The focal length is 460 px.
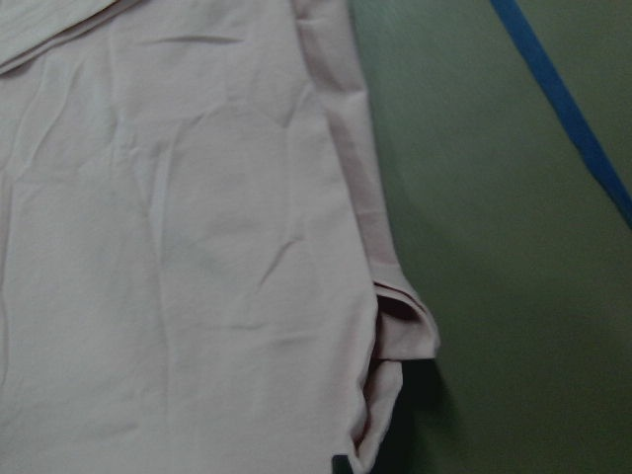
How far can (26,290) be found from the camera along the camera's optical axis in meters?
0.268

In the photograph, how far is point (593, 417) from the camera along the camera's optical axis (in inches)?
8.18

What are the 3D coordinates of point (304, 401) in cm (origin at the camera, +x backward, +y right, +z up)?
(-23.3, -0.6, -8.5)

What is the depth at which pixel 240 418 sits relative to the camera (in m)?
0.239

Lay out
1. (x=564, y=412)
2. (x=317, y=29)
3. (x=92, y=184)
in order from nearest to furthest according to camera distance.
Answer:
(x=564, y=412) < (x=317, y=29) < (x=92, y=184)

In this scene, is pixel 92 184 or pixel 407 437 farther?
pixel 92 184

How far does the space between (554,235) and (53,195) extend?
27.2cm

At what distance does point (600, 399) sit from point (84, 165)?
0.294 meters

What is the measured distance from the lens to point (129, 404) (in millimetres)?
254

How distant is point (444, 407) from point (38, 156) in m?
0.267

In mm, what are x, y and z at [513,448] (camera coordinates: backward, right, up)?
(-214, 92, -100)

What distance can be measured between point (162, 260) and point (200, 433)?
0.095 meters

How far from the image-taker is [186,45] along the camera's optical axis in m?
0.254

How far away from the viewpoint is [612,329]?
207 millimetres

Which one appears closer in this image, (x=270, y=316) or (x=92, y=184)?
(x=270, y=316)

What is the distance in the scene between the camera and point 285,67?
242 mm

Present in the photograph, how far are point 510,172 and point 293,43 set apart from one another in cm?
12.9

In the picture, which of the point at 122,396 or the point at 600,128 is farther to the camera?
the point at 122,396

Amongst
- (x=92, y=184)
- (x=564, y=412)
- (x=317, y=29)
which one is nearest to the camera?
(x=564, y=412)

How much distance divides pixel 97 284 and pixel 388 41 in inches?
8.15

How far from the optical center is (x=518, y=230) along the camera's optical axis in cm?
21.7

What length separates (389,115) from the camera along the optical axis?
0.756ft

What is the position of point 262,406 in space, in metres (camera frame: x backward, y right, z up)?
(-0.238, -0.029, -0.089)
